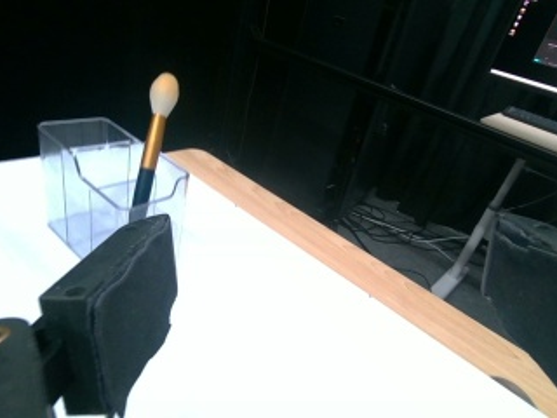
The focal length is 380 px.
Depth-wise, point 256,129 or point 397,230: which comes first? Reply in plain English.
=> Point 256,129 sits closer.
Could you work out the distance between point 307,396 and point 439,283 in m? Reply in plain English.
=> Approximately 1.51 meters.
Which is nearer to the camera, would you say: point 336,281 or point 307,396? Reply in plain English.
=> Point 307,396 is closest.
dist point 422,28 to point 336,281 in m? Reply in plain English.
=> Around 1.48 meters.
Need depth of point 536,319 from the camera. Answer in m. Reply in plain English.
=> Around 0.08 meters.
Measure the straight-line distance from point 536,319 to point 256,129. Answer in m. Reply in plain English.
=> Approximately 1.57 meters.
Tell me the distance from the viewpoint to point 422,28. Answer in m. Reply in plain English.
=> About 1.52 meters.
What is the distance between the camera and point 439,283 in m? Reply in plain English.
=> I'd estimate 1.61 meters.
